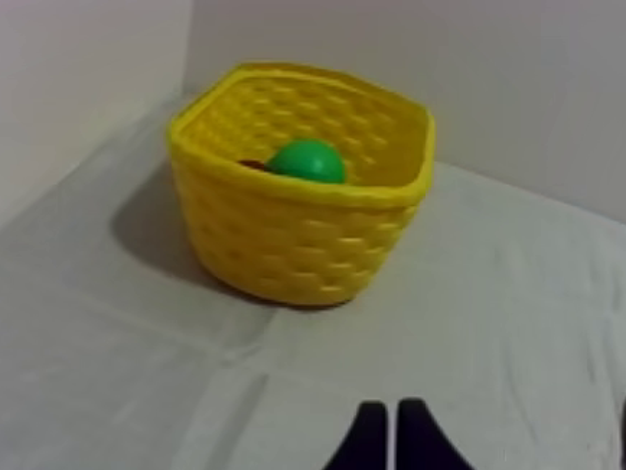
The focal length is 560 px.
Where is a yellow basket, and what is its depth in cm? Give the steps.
Location: (293, 235)
Edges: (168, 134), (405, 226)
Apparent size = √((405 - 168)² + (226 - 134)²) = 254 px
Actual size ≈ 17.0 cm
Distance = focal length · actual size / apparent size = 560 · 17.0 / 254 = 37.5 cm
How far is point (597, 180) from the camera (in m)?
0.639
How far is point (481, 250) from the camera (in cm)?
53.0
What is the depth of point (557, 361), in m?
0.422
